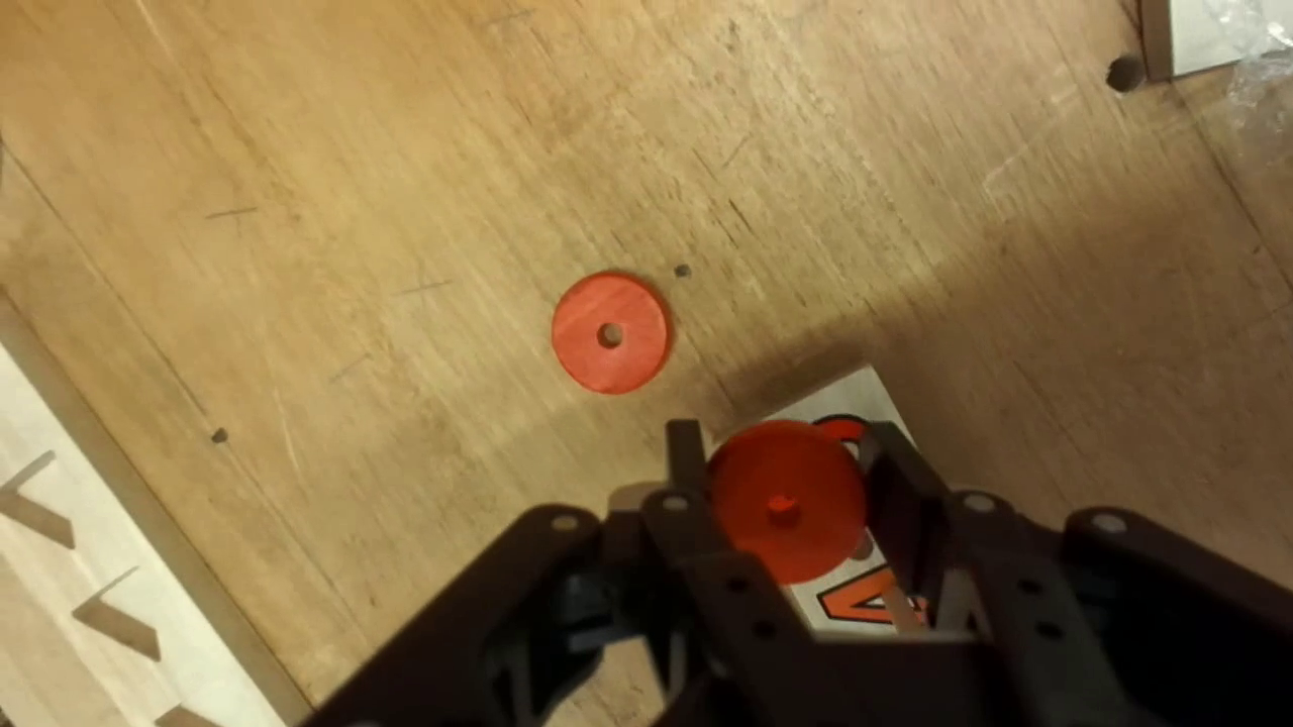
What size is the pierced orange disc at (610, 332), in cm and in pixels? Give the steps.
Real span ≈ 3.6 cm
Edges: (568, 290), (653, 375)
Span in the image = √((653 − 568)² + (375 − 290)²) = 120 px
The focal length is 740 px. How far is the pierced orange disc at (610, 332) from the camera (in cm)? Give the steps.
Distance from the camera = focal length × real span / span in the image = 740 × 3.6 / 120 = 22.2 cm
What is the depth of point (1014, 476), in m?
0.226
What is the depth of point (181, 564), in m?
0.258
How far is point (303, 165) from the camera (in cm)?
23.7
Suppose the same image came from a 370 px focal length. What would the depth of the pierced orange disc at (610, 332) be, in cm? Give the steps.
Distance from the camera = focal length × real span / span in the image = 370 × 3.6 / 120 = 11.1 cm
